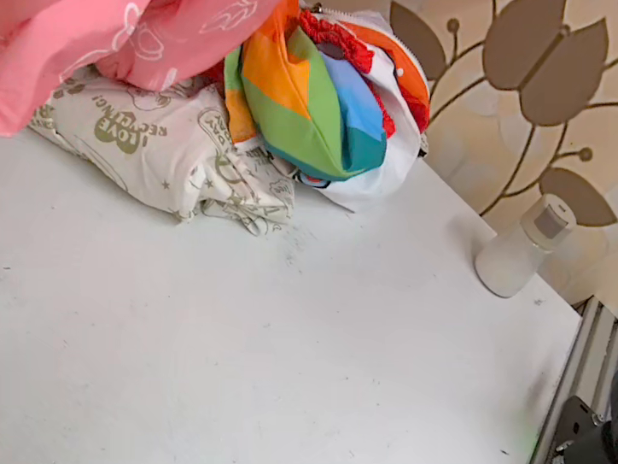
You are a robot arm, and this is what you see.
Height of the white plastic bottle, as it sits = 11.2 cm
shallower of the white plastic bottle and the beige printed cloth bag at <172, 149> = The beige printed cloth bag
